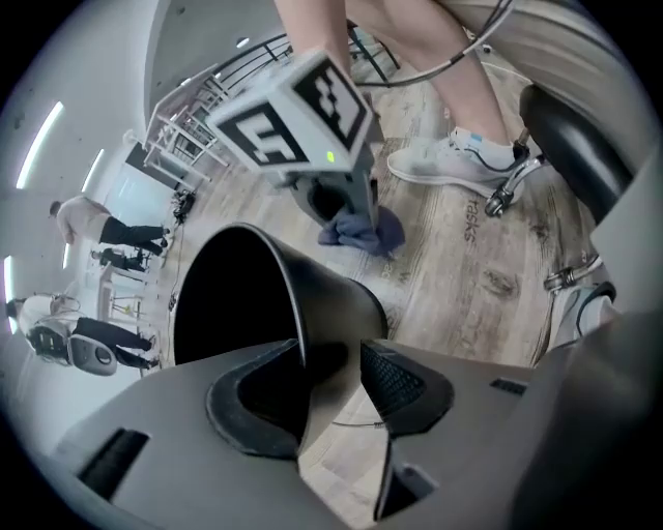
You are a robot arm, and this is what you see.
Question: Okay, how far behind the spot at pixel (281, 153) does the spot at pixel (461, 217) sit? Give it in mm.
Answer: Approximately 172 mm.

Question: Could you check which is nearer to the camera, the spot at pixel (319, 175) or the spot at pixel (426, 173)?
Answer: That would be the spot at pixel (319, 175).

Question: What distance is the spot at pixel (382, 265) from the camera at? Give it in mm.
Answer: About 312 mm from the camera.

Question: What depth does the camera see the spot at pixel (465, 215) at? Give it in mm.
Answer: Its depth is about 258 mm.

